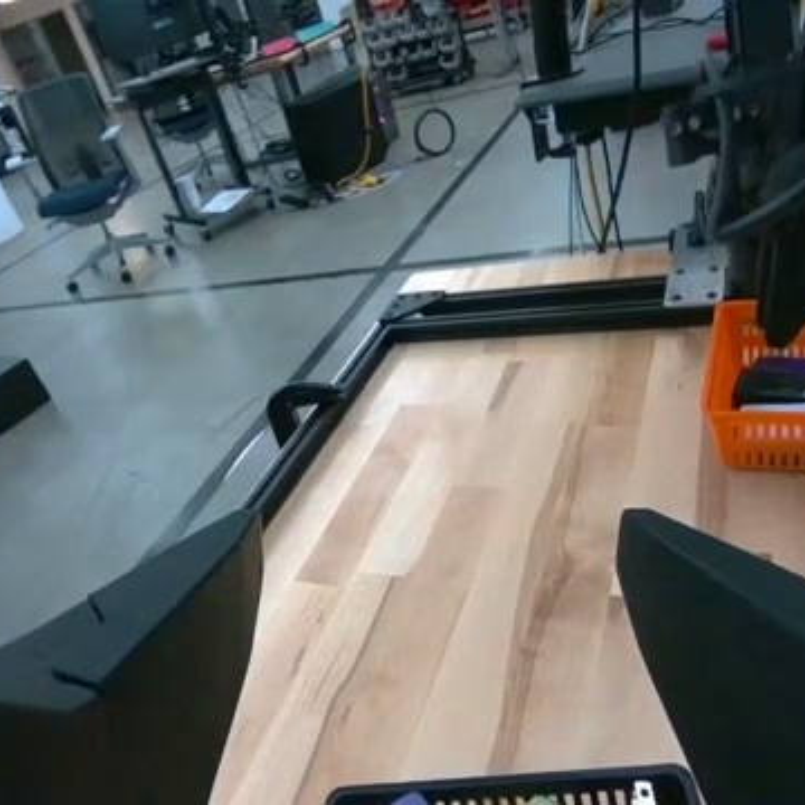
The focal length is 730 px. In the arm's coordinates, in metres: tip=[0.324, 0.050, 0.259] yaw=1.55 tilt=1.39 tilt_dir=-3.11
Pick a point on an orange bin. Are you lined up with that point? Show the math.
Orange bin: at (803, 443)
Where the gripper would land if it went straight down: below the picture
Offset right in the picture ≈ 0.198 m
Offset up in the picture ≈ 0.298 m
Picture right, in the arm's axes = (cos(yaw), sin(yaw)) = (cos(1.55), sin(1.55)) = (0.021, 1.000)
Picture up, in the arm's axes = (-sin(yaw), cos(yaw)) = (-1.000, 0.021)
Move = offset right · picture right + offset up · picture up = 0.198 · (0.021, 1.000) + 0.298 · (-1.000, 0.021) = (-0.294, 0.204) m
Target = tip + move = (0.324, 0.050) + (-0.294, 0.204) = (0.030, 0.254) m
Distance to move = √((-0.294)² + 0.204²) = 0.358 m
Lined up (within 0.02 m)? 0.358 ≥ 0.02, so no
